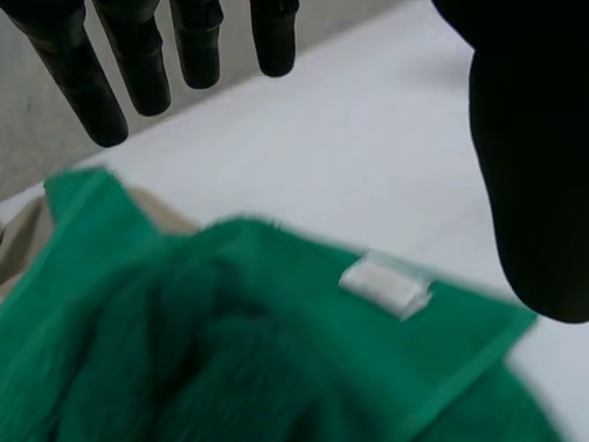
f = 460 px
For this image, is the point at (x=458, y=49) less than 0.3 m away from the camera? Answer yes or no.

no

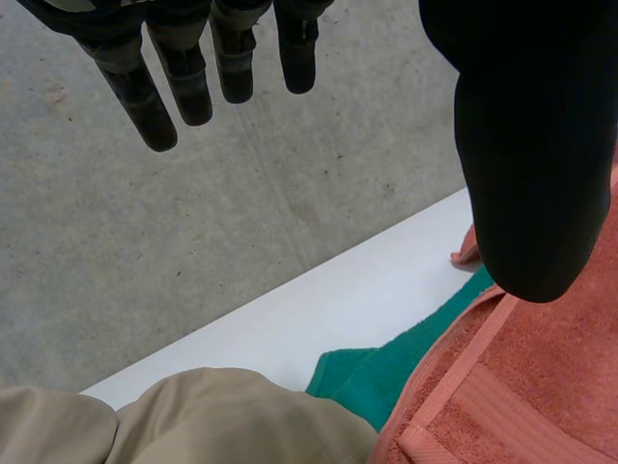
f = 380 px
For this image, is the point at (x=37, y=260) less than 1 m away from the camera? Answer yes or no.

yes

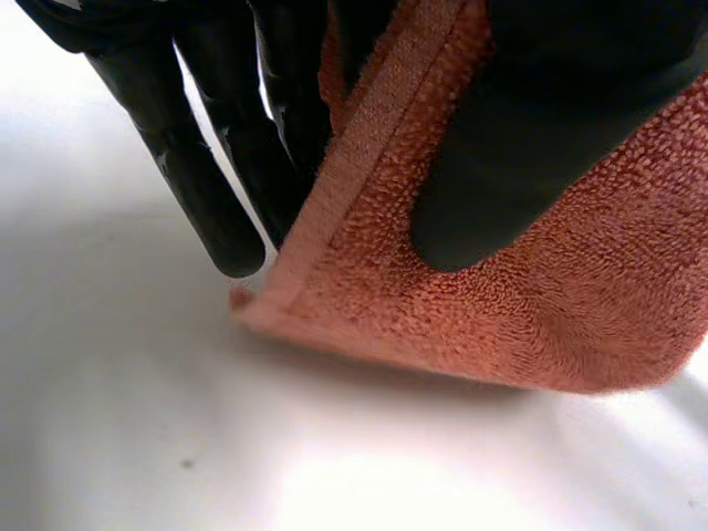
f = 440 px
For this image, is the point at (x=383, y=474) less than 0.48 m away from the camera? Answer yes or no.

yes

